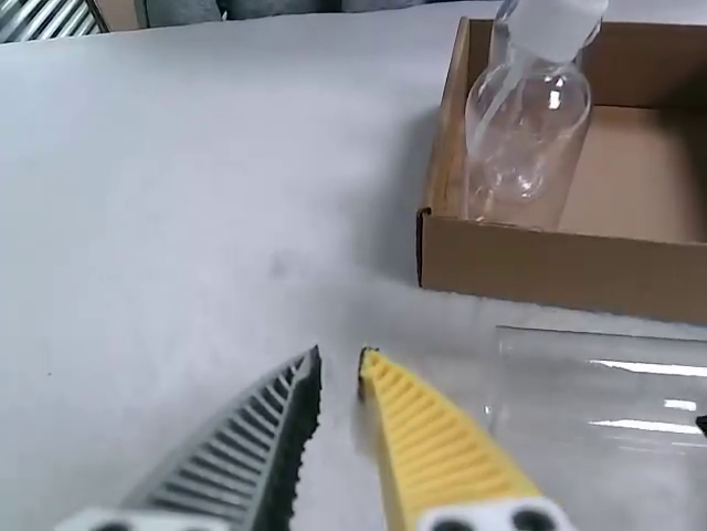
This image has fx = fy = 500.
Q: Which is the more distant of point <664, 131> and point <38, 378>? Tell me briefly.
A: Point <664, 131> is farther.
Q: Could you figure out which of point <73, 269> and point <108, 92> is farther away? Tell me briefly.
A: Point <108, 92> is farther.
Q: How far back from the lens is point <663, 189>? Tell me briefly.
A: 26 centimetres or so.
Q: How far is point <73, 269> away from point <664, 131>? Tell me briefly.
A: Around 33 centimetres, point to point.
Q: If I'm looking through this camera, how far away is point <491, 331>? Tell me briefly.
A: 21 centimetres.
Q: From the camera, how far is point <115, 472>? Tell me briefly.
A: That's 19 centimetres.
